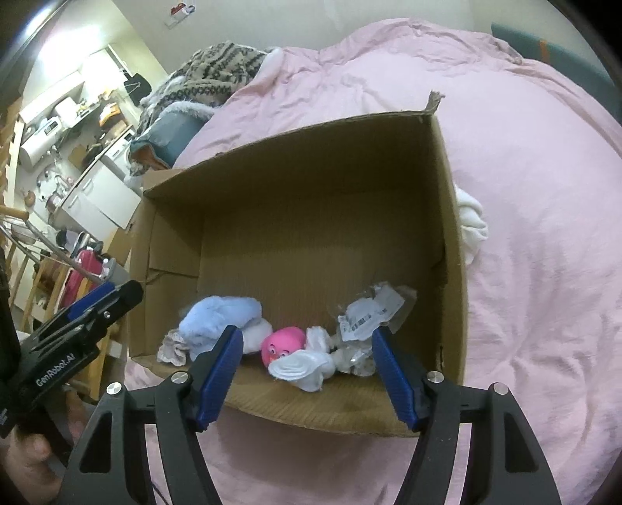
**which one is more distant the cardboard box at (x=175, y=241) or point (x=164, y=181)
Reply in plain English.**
The cardboard box at (x=175, y=241), I'd say.

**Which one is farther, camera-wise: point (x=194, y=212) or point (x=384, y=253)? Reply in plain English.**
I'd go with point (x=194, y=212).

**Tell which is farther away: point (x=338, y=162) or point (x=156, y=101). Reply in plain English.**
My answer is point (x=156, y=101).

